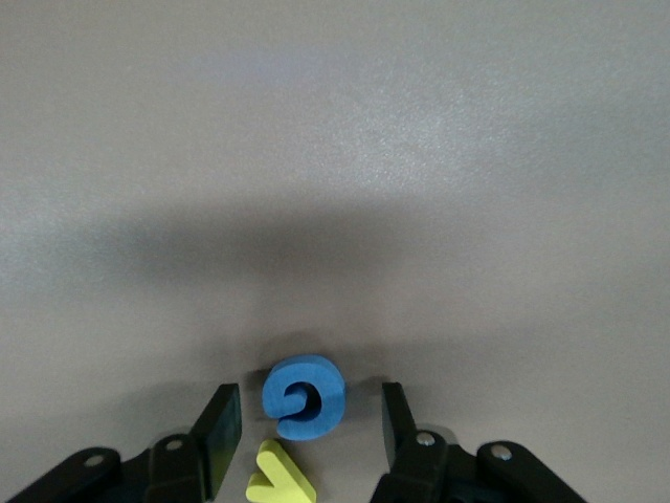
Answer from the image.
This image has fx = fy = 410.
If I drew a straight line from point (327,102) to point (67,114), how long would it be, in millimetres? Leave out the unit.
97
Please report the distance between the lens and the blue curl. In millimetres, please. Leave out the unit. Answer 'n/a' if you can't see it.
155
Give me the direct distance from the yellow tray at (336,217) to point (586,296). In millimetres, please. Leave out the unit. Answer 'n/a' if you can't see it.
n/a
